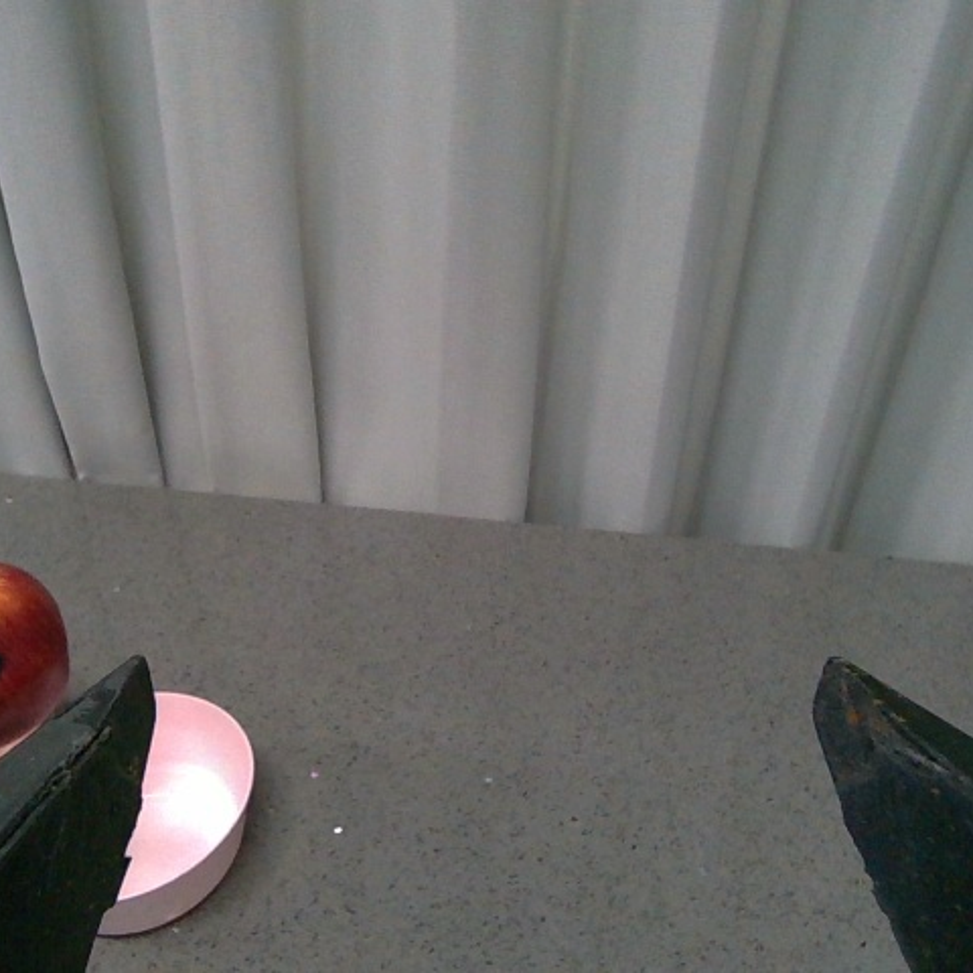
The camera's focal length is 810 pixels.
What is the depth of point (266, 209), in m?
0.565
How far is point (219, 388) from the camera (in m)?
0.645
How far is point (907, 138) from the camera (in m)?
0.502
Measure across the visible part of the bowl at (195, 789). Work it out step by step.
True size ~ 10.8 cm
Edges: (160, 926), (213, 703)
Apparent size = sqrt((213 - 160)**2 + (926 - 703)**2) = 229 px
